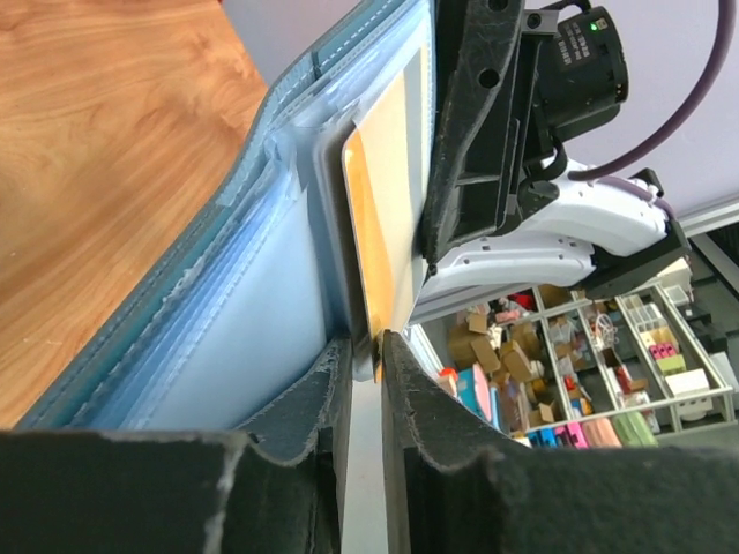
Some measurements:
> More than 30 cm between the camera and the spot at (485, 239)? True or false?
True
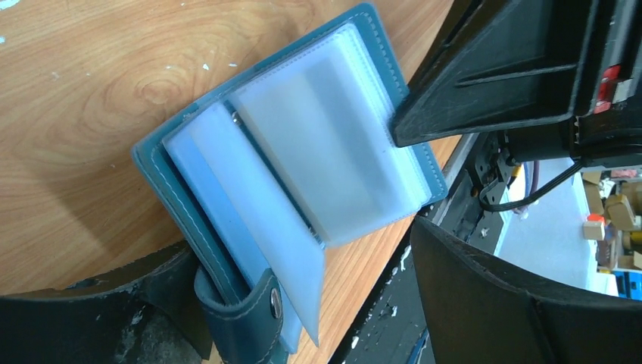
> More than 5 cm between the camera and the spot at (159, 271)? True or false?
True
